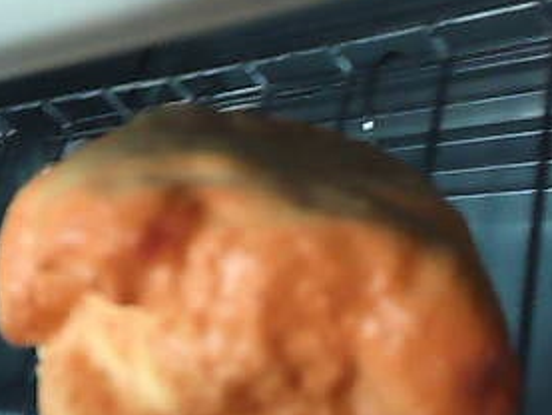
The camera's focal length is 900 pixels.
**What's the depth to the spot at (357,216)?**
7.8 cm.

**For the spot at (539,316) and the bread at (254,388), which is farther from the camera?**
The spot at (539,316).

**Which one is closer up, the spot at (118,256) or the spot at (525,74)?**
The spot at (118,256).

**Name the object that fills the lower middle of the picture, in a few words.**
a piece of bread, it seems

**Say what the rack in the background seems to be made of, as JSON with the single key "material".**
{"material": "metal"}

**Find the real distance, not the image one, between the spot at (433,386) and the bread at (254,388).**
1.5 cm.

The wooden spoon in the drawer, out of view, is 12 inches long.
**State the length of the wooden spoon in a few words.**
12 inches

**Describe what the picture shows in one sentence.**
A blurry close-up shows an orange-brown, bread-like item with a darker top in front of a dark wire rack.

